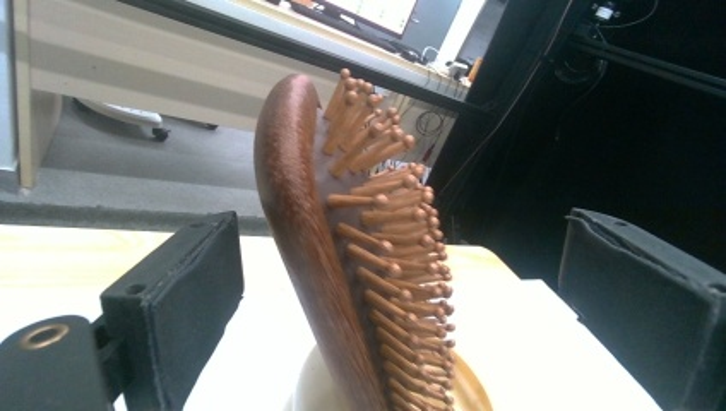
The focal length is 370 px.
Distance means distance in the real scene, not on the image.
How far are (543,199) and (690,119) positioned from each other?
47.4 cm

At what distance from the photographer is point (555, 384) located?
358 millimetres

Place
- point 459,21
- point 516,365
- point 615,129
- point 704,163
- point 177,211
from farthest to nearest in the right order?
point 459,21 > point 177,211 > point 615,129 > point 704,163 > point 516,365

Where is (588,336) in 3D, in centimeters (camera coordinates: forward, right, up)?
(45.4, 27.6, -16.1)

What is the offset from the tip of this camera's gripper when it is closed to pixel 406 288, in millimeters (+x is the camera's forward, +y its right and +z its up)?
(-21, 1, -13)

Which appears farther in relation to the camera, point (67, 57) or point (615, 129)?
point (615, 129)

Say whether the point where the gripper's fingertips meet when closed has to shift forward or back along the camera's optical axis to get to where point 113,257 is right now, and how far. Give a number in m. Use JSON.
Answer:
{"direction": "forward", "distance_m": 0.189}

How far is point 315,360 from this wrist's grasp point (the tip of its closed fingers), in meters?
0.085

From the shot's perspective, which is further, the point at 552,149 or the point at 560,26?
the point at 552,149

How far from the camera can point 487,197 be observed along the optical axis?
4.711 feet

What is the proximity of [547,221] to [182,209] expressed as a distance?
4.298 feet

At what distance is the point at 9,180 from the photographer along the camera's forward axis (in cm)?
108.8

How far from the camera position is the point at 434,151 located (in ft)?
5.536

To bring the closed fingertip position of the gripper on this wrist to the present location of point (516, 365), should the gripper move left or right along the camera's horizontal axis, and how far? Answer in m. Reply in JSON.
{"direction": "right", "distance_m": 0.139}

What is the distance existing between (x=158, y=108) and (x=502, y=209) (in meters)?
1.294

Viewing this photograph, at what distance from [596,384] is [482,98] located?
3.504ft

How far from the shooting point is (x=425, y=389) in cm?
10.3

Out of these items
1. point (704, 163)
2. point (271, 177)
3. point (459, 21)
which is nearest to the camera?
point (271, 177)

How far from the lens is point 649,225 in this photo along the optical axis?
1.066 meters

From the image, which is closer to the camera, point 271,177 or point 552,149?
point 271,177

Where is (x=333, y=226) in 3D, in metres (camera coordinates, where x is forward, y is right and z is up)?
(0.080, -0.007, -0.005)

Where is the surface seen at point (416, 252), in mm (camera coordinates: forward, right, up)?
(92, 13, -12)

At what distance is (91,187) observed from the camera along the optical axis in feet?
4.083

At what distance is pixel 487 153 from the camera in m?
1.315

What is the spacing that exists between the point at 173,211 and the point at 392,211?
1.392m

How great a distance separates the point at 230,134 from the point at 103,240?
5.835 feet

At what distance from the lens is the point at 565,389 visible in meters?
0.357
